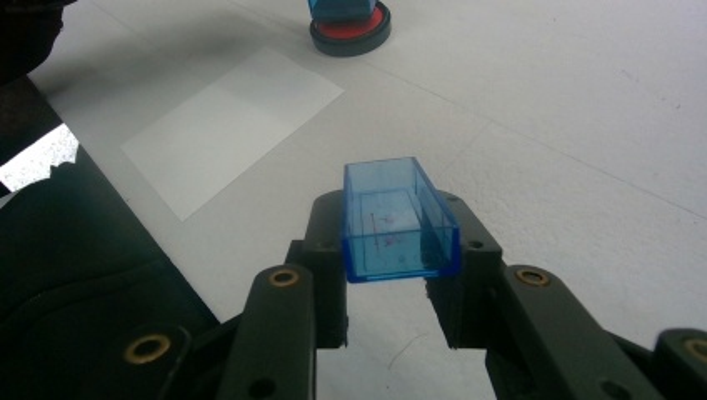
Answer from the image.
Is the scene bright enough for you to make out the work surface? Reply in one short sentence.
Yes, the pale surface is brightly lit and easy to see.
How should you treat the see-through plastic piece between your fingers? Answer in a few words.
Grip gently to avoid cracking it.
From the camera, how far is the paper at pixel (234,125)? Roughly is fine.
About 27 centimeters
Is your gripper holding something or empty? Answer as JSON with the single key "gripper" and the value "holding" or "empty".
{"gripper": "holding"}
